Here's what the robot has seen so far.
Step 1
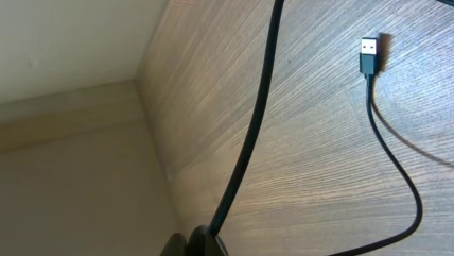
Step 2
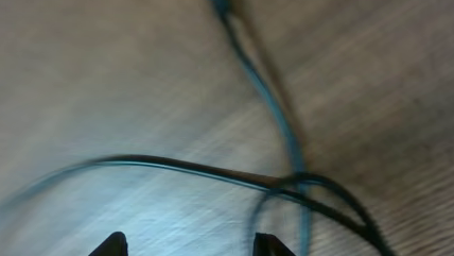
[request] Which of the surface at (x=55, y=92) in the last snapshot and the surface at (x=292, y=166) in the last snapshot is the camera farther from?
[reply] the surface at (x=55, y=92) in the last snapshot
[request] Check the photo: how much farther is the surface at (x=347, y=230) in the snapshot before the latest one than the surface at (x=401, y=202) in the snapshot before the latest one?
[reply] 6.3 cm
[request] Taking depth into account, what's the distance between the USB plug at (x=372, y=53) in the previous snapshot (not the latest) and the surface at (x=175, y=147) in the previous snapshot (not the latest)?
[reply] 52.5 cm
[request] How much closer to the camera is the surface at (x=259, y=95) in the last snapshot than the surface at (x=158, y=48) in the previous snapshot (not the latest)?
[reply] 55.2 cm
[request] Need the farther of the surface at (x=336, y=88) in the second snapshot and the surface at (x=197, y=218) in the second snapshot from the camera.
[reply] the surface at (x=197, y=218) in the second snapshot
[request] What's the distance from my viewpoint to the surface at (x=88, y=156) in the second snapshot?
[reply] 17.1 cm
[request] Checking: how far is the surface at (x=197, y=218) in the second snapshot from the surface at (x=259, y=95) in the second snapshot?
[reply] 5.8 cm
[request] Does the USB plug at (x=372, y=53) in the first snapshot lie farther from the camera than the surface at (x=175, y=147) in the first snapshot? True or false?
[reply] false
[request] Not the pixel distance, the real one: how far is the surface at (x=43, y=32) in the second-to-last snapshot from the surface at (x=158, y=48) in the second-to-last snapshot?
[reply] 21.9 cm
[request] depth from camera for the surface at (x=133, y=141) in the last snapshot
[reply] 16.0 cm
